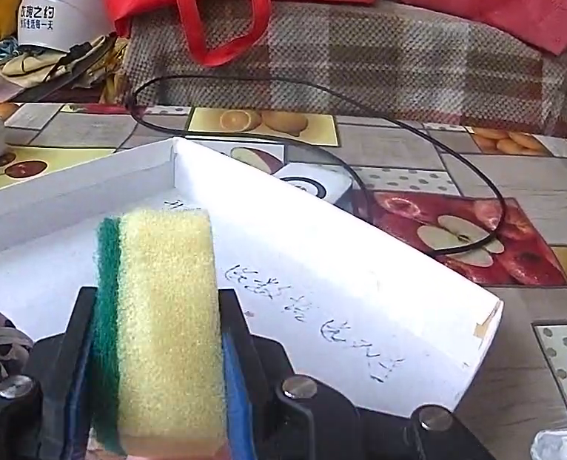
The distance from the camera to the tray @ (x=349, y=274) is 25 cm.
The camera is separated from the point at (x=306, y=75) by 61 cm.
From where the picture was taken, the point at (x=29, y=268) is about 24 cm away.
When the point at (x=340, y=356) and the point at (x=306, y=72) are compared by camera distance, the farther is the point at (x=306, y=72).
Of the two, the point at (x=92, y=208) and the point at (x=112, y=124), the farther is the point at (x=112, y=124).
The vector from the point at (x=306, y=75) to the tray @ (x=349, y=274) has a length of 43 cm.
